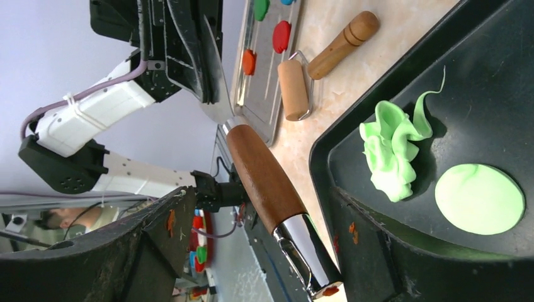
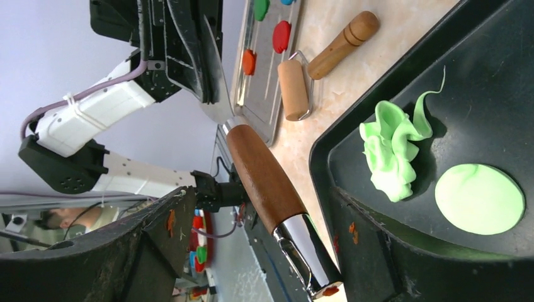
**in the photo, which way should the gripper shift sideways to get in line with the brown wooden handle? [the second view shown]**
right

